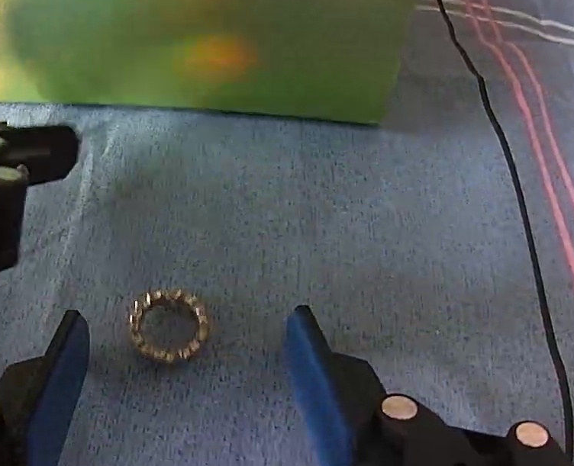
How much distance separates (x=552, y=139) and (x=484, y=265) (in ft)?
0.290

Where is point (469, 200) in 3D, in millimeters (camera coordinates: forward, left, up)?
(167, -69, 11)

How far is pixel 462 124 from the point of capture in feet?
0.625

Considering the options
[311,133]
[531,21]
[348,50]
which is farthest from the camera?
[531,21]

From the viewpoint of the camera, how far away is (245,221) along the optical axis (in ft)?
0.499

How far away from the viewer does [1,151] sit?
88 millimetres

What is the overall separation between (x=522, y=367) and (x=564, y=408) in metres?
0.021

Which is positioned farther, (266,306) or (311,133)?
(311,133)

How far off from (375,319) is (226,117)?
9.6 cm

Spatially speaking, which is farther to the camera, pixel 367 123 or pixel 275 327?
pixel 367 123

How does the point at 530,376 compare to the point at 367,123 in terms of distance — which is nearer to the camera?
the point at 530,376

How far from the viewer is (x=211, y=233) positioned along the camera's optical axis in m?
0.149

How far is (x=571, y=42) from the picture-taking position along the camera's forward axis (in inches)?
9.90

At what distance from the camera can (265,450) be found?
11.2cm

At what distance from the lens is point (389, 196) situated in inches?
6.47

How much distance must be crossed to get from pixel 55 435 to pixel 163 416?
38 millimetres

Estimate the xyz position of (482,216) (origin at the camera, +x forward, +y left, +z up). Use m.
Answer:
(0.164, -0.073, 0.005)

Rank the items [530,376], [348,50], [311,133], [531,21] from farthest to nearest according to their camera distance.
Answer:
[531,21] → [311,133] → [348,50] → [530,376]

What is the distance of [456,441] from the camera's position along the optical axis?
0.077 metres

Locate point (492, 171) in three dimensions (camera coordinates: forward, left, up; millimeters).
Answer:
(177, -84, 23)

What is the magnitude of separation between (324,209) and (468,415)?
0.081 m

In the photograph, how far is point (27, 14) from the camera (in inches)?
5.30

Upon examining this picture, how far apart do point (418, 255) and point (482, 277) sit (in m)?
0.024
